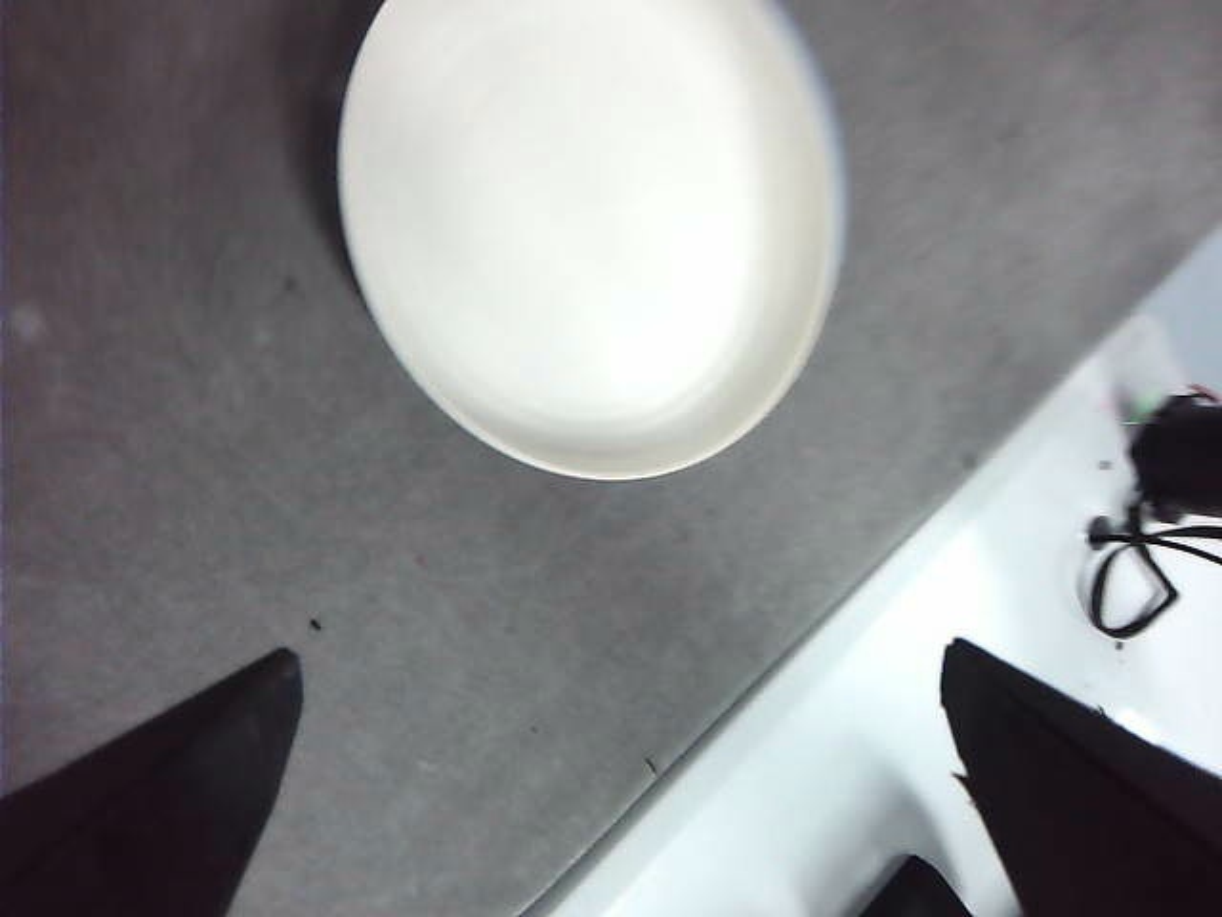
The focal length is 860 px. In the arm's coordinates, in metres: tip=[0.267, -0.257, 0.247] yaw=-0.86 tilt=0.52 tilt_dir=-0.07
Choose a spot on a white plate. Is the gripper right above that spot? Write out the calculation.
White plate: at (594, 230)
Going straight down, the gripper lands at: (408, 541)
Error right in the image: about 0.072 m
Error up in the image: about 0.122 m
Image right, in the arm's axes = (cos(yaw), sin(yaw)) = (cos(-0.86), sin(-0.86)) = (0.652, -0.758)
Image up, in the arm's axes = (-sin(yaw), cos(yaw)) = (0.758, 0.652)
Move = error right * image right + error up * image up = 0.072 * (0.652, -0.758) + 0.122 * (0.758, 0.652) = (0.139, 0.025) m
Goal = tip + move = (0.267, -0.257) + (0.139, 0.025) = (0.406, -0.232) m
Length of the move = sqrt(0.139^2 + 0.025^2) = 0.141 m
Lined up (within 0.02 m)? 0.141 >= 0.02, so no
